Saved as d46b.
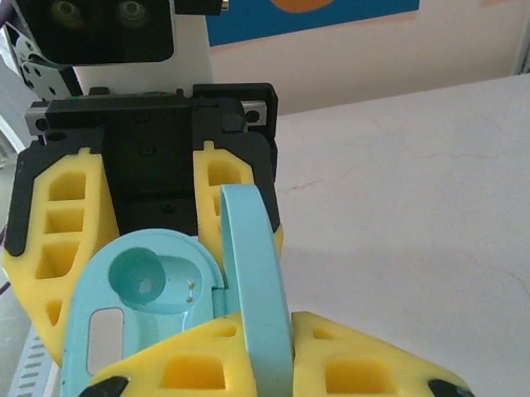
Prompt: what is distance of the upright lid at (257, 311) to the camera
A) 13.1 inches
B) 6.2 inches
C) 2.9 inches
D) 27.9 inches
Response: C

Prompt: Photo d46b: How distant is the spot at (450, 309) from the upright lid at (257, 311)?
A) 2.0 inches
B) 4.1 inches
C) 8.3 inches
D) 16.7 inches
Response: D

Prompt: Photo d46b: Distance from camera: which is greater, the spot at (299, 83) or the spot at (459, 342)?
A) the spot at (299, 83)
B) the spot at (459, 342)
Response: A

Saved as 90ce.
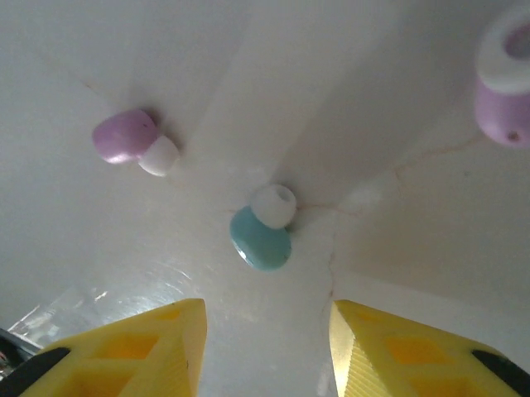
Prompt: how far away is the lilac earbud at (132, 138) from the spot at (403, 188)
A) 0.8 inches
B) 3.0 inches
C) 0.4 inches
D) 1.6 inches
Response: B

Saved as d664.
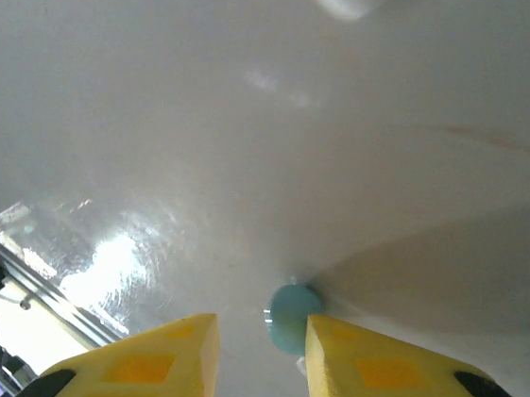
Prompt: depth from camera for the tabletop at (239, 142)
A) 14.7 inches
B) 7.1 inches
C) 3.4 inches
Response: C

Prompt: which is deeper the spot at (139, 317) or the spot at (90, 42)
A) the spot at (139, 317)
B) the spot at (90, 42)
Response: A

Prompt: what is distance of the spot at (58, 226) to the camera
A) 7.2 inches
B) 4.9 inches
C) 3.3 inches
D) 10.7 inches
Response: A

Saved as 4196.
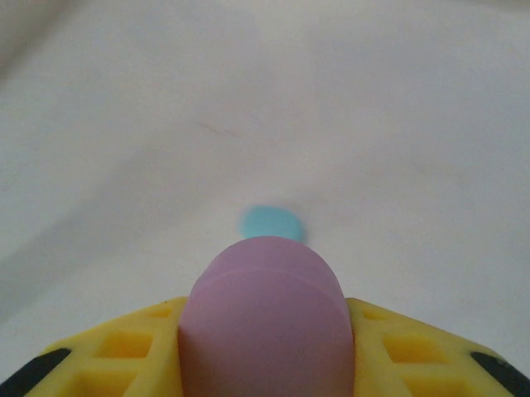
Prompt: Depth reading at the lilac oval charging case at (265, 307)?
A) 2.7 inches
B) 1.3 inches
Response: A

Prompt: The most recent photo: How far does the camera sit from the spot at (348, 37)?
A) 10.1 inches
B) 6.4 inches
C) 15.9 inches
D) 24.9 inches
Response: C

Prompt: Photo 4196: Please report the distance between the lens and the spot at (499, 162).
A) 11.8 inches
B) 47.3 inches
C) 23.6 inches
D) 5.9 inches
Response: A

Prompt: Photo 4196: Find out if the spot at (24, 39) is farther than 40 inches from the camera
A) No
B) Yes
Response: A

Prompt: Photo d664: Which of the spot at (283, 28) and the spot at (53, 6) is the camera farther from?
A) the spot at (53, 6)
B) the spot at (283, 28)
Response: A

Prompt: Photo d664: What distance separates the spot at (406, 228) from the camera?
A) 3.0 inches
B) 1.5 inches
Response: A

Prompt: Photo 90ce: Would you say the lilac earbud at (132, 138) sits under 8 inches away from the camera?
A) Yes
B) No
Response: A

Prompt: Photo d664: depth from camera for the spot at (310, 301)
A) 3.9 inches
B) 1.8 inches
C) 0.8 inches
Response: A

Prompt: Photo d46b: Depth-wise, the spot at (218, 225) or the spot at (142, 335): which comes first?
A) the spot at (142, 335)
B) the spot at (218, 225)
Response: A

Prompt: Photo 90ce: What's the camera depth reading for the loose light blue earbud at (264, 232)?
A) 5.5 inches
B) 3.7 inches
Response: B

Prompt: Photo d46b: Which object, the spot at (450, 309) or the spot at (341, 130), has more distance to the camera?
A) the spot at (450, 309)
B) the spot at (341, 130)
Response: B

